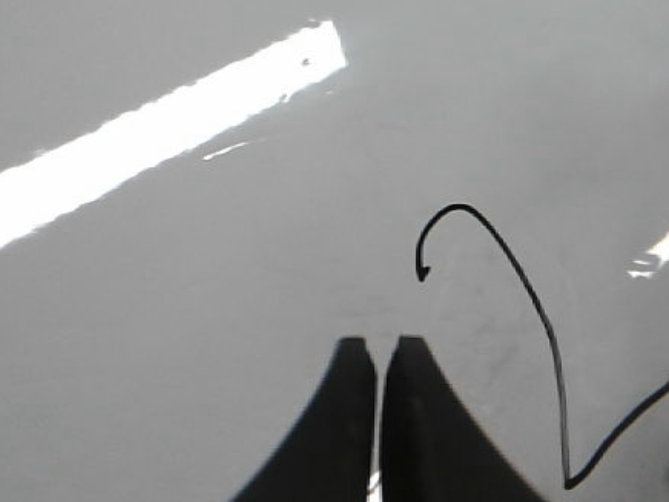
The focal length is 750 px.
1. Is the gap between the camera and pixel 662,306 smaller than 45 cm?
A: No
B: Yes
B: Yes
2. Depth reading at pixel 157,456?
A: 25.9 cm
B: 36.7 cm
A: 25.9 cm
3. What distance separates pixel 217,298 from the camera?
A: 14.0 cm
B: 28.3 cm
B: 28.3 cm
4. What's the depth to pixel 72,370?
A: 50.3 cm
B: 26.3 cm
B: 26.3 cm
5. What's the camera depth reading for pixel 536,163?
A: 34.2 cm
B: 19.0 cm
C: 61.4 cm
A: 34.2 cm
6. Range to pixel 74,223?
A: 28.2 cm
B: 47.4 cm
C: 134.2 cm
D: 79.8 cm
A: 28.2 cm
